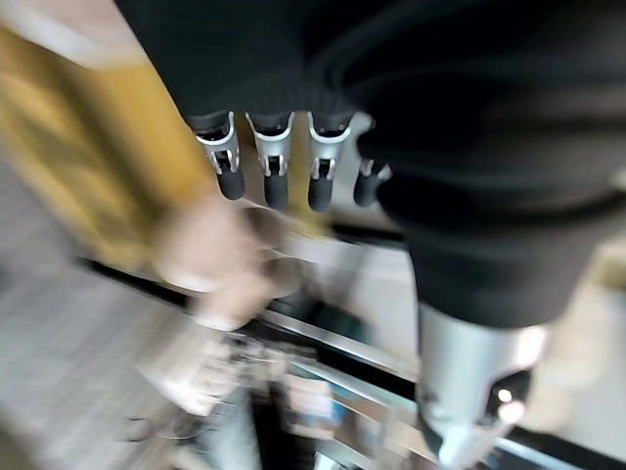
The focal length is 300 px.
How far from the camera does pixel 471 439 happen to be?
14.8cm

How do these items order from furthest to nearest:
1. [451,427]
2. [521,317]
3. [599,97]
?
[451,427], [521,317], [599,97]

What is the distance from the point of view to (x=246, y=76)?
2.46 inches

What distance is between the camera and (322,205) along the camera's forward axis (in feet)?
0.569

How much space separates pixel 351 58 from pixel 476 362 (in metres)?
0.109

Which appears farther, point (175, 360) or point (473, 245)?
point (175, 360)

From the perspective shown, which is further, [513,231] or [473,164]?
[513,231]

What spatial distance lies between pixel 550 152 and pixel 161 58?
70mm

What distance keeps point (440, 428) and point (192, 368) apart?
2.726 feet

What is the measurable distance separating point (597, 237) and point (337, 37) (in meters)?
0.070

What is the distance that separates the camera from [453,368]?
120 millimetres

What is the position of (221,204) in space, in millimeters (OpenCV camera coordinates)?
(-127, -63, 396)

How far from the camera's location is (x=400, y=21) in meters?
0.041

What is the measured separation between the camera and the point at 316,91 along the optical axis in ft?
0.199

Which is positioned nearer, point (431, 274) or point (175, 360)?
point (431, 274)

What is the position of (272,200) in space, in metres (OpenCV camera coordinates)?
(-0.029, -0.032, 0.189)

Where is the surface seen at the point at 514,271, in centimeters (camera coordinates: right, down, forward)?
(5.0, 0.5, 7.7)

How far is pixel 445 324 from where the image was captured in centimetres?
10.7

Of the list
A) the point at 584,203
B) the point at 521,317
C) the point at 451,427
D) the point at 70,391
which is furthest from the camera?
the point at 70,391

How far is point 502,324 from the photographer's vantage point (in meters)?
0.093

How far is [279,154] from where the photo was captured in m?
0.143

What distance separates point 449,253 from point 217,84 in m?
0.068

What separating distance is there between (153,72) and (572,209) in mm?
379
